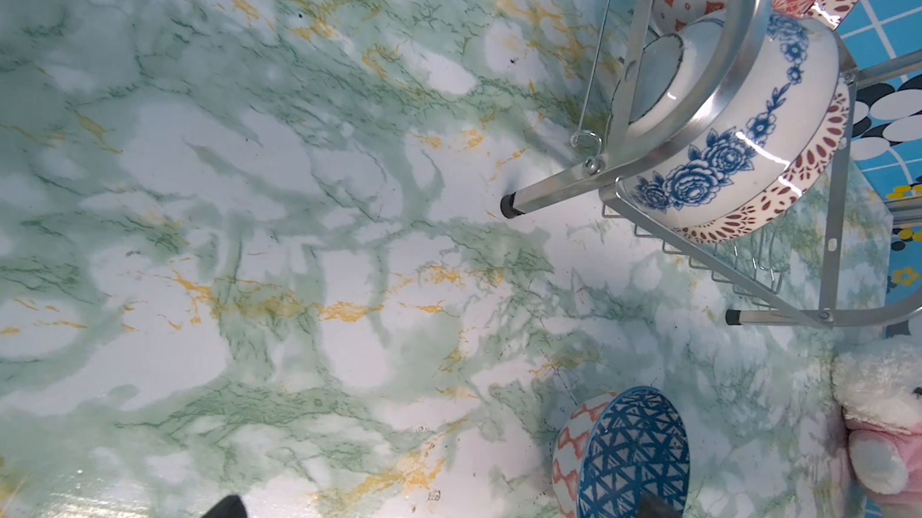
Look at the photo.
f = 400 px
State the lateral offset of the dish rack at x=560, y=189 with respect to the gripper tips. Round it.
It's 8 cm to the right.
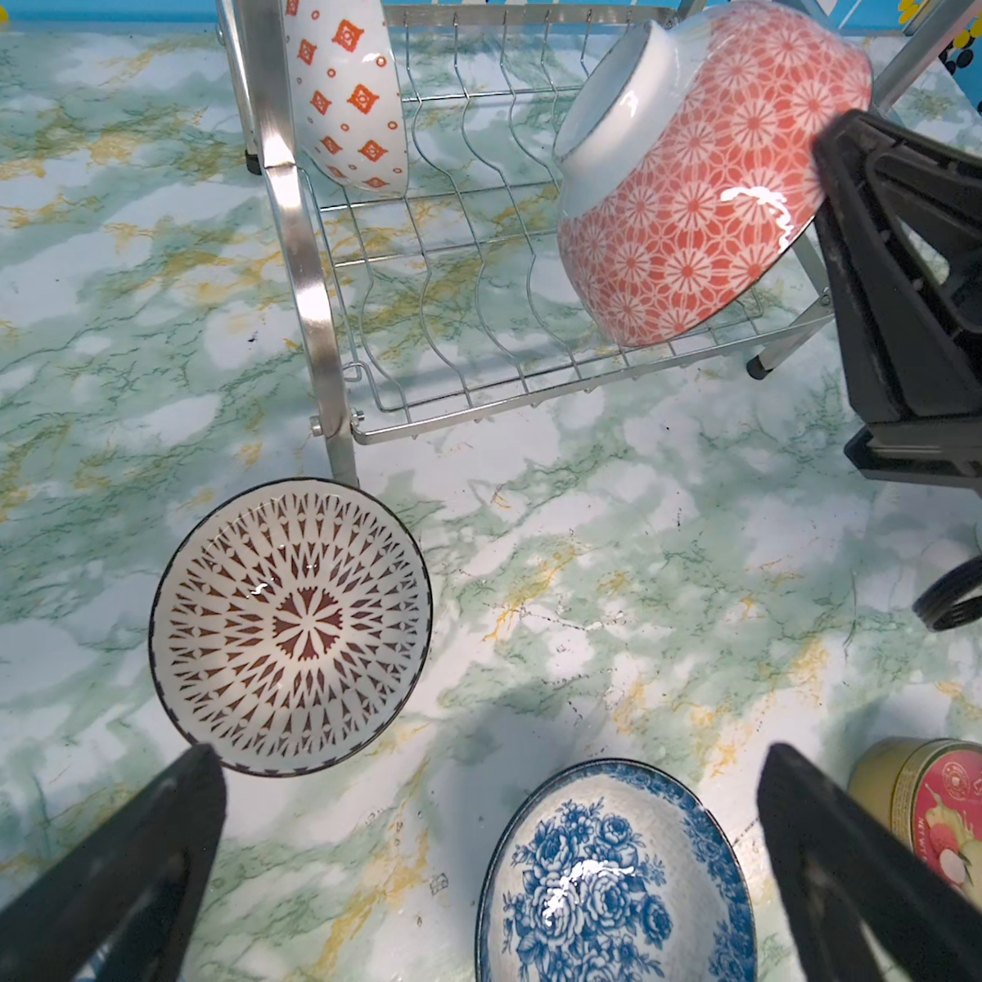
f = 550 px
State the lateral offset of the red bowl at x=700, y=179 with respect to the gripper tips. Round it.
It's 6 cm to the right.
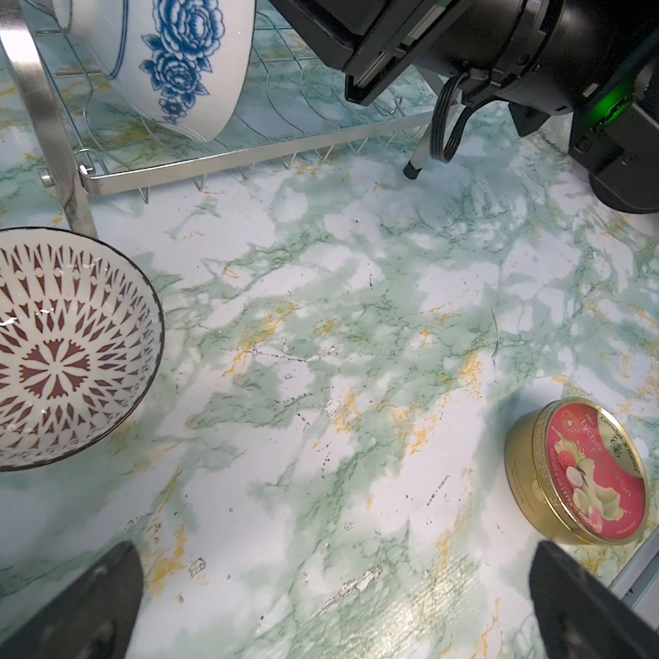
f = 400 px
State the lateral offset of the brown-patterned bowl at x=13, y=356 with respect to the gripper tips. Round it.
It's 17 cm to the left.
